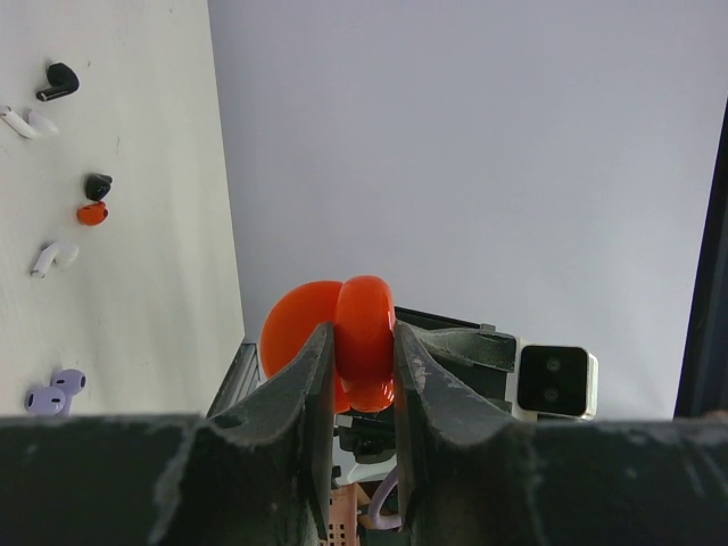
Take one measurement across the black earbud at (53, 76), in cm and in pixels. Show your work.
Actual size: about 2.0 cm
Edge pixels: (50, 66), (60, 97)
Size in pixels = sqrt((60 - 50)^2 + (97 - 66)^2) = 33 px
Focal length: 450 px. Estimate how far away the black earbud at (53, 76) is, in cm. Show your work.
Depth = focal length * actual size / size in pixels = 450 * 2.0 / 33 = 27.3 cm
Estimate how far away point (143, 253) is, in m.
0.381
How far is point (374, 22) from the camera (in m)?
0.729
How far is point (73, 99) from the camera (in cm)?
28.4
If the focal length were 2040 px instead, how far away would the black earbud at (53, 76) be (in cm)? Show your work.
Depth = focal length * actual size / size in pixels = 2040 * 2.0 / 33 = 123.6 cm
